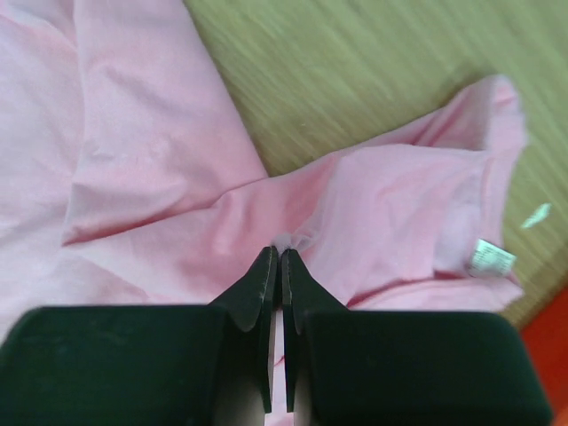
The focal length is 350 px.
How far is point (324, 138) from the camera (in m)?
0.24
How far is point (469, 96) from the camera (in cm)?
24.1
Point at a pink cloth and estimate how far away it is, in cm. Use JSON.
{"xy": [140, 199], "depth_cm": 20.4}
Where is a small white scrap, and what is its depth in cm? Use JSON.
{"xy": [541, 213], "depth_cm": 29.1}
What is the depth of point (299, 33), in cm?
21.7
